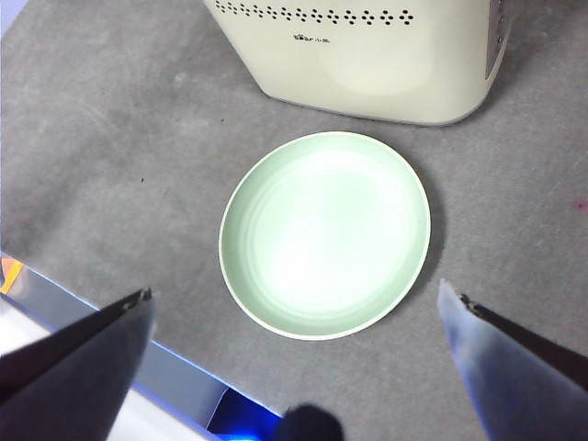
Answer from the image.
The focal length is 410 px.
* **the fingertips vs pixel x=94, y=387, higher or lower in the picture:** Higher
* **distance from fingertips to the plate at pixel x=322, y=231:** 0.265 m
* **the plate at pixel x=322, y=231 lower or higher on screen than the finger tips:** Higher
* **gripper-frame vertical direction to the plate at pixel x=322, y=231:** Down
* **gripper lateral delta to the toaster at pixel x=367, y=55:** 0.052 m to the right
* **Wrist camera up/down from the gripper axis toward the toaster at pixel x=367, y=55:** Up
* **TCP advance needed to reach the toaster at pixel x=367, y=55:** 0.232 m
